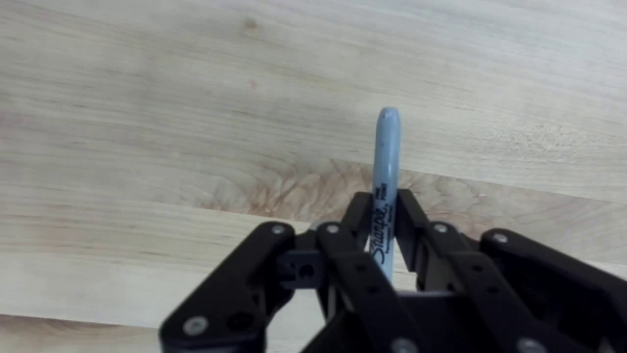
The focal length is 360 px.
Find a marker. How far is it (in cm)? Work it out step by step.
Pixel: (387, 142)
Opposite edges: (372, 193), (397, 194)
Span in the image = √((397 - 372)² + (194 - 193)²) = 25 px
Actual span ≈ 1.1 cm
Distance from the camera = focal length · actual span / span in the image = 360 · 1.1 / 25 = 15.8 cm
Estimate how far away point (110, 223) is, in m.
0.21
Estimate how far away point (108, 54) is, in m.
0.19
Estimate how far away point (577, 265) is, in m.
0.11
